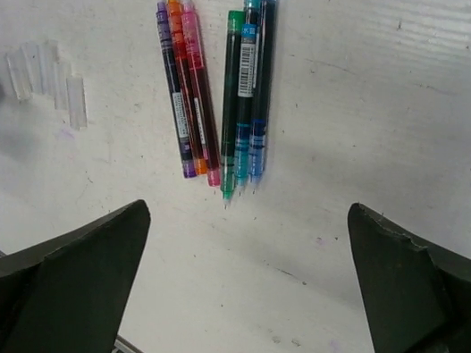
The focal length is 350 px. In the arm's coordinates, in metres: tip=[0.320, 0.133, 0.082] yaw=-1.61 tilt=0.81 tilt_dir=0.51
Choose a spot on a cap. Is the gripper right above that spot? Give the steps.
Cap: pixel (237, 19)
Going straight down, the gripper lands at: (307, 178)
Offset right in the image: about -0.042 m
Offset up in the image: about 0.090 m
Image right, in the arm's axes = (cos(yaw), sin(yaw)) = (cos(-1.61), sin(-1.61)) = (-0.039, -0.999)
Image up, in the arm's axes = (-sin(yaw), cos(yaw)) = (0.999, -0.039)
Move = offset right * image right + offset up * image up = -0.042 * (-0.039, -0.999) + 0.090 * (0.999, -0.039) = (0.092, 0.038) m
New position = tip + move = (0.320, 0.133) + (0.092, 0.038) = (0.412, 0.171) m
Length of the move = sqrt(0.092^2 + 0.038^2) = 0.100 m
Lined up (within 0.02 m)? 0.100 >= 0.02, so no
